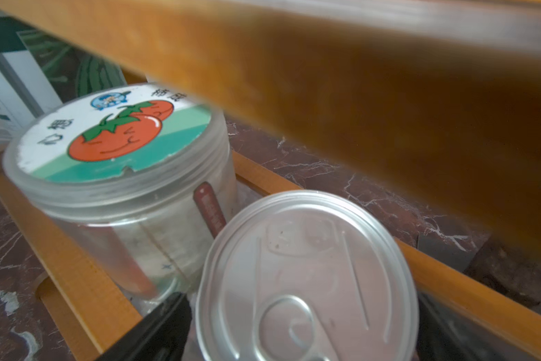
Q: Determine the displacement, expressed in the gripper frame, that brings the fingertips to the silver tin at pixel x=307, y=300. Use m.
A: right 0.002 m / up 0.015 m / back 0.010 m
